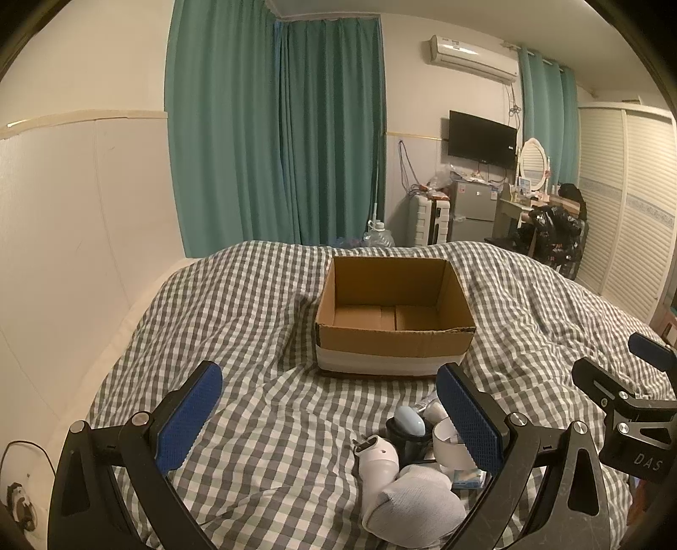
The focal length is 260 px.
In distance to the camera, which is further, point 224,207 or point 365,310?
point 224,207

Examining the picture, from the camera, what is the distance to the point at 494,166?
6.181ft

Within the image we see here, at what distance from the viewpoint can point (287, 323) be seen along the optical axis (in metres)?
0.440

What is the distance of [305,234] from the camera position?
8.224 ft

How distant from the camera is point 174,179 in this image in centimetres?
78.7

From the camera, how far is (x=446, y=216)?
181.8 centimetres

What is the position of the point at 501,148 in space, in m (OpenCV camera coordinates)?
(1.600, -1.312, 1.757)

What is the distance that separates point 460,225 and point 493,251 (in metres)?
1.548

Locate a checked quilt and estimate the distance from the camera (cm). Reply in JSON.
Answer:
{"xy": [254, 423], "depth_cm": 23.4}

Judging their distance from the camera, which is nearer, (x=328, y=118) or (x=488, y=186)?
(x=488, y=186)

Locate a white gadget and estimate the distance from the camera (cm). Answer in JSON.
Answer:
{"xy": [379, 459], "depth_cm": 22.2}

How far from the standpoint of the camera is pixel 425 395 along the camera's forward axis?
34.1 centimetres

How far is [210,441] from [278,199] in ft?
7.278

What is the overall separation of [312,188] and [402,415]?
7.522ft

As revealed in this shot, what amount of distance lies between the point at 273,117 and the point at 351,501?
241.5 cm

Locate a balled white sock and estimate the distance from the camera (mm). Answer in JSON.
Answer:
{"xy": [417, 504], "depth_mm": 134}

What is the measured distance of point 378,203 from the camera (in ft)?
7.548

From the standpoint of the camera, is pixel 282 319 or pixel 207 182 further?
pixel 207 182

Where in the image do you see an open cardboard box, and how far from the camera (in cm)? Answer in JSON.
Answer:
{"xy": [394, 334], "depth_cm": 31.3}

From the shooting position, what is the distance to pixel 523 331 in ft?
1.136

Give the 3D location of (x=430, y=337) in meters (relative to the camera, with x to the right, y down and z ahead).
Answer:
(0.129, 0.059, 0.309)
